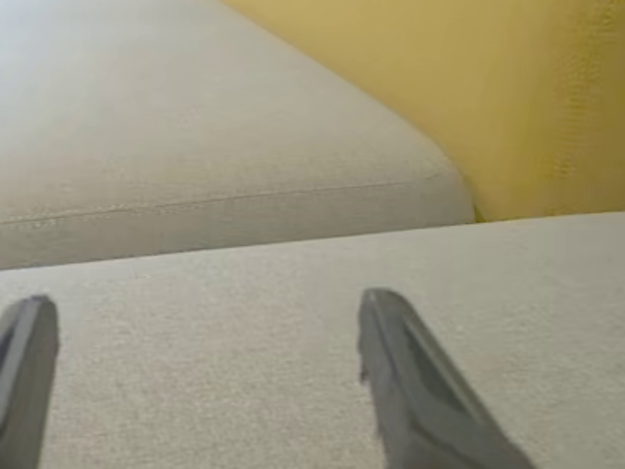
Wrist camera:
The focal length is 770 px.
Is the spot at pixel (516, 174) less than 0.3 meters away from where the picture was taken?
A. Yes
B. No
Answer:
B.
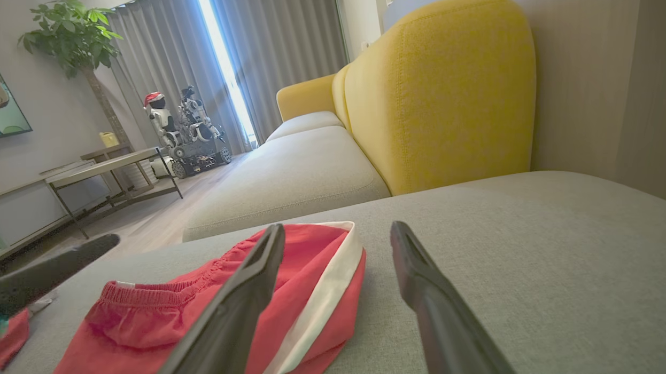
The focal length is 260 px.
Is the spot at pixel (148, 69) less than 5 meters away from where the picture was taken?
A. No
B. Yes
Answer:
B.
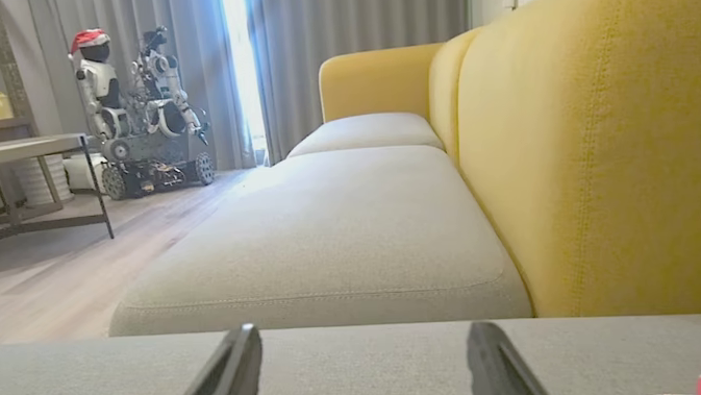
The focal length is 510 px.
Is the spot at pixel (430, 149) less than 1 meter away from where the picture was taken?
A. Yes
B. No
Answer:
B.
